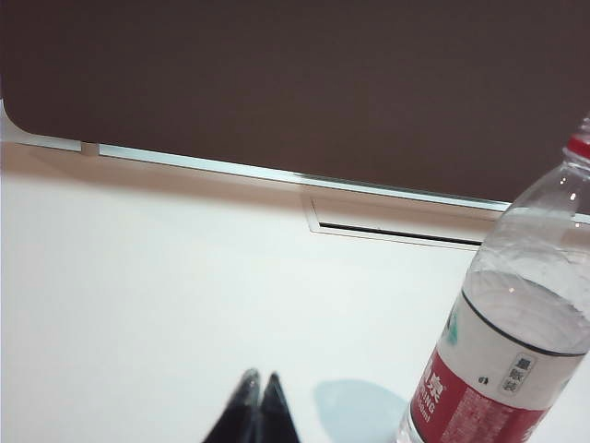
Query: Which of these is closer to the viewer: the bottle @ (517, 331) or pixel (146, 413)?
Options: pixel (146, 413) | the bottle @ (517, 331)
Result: the bottle @ (517, 331)
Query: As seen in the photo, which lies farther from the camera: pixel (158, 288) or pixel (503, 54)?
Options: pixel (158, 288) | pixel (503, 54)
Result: pixel (503, 54)
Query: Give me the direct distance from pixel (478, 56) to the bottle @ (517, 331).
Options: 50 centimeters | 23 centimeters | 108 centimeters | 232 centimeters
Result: 50 centimeters
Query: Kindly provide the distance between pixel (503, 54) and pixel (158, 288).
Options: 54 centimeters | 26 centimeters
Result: 54 centimeters
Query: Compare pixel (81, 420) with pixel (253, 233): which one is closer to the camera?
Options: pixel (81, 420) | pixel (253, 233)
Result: pixel (81, 420)
